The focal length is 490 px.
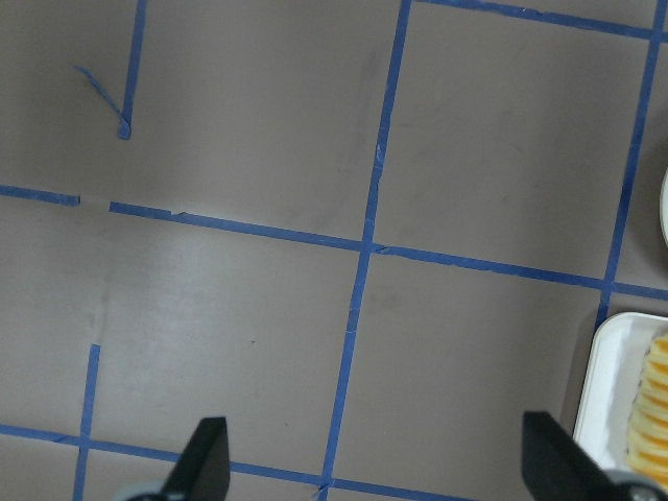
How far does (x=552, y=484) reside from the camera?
0.124m

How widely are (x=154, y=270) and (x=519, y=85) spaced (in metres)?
0.389

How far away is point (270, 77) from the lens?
0.457m

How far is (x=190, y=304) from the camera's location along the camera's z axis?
0.473 meters

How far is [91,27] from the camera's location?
17.87 inches

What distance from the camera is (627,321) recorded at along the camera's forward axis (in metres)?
0.470

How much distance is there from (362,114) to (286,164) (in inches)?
3.39

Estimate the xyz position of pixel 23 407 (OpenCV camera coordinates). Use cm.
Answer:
(-31.3, 15.7, 48.3)

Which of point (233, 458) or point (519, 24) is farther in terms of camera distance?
point (233, 458)

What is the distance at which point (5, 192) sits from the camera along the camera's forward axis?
0.465m

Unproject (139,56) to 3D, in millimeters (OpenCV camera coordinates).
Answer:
(-185, -182, 456)

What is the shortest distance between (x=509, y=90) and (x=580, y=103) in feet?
0.225

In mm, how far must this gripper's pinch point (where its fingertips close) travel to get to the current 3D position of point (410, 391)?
335

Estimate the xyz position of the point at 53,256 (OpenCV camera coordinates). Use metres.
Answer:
(-0.274, 0.006, 0.469)

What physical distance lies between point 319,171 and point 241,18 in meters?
0.160

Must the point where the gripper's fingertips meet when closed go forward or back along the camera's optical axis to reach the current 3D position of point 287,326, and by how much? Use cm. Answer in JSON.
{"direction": "forward", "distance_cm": 31.5}

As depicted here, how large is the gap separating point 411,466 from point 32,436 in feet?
1.252

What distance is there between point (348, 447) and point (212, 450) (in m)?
0.387

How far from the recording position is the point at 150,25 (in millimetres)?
454

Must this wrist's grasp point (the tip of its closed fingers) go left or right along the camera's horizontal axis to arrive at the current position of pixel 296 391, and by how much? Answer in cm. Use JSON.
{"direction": "left", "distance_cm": 5.1}

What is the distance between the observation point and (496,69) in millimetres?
455

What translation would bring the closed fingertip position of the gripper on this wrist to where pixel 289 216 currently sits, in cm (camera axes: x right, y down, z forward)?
(-5.6, -9.0, 30.6)

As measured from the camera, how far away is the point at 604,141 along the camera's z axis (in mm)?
459
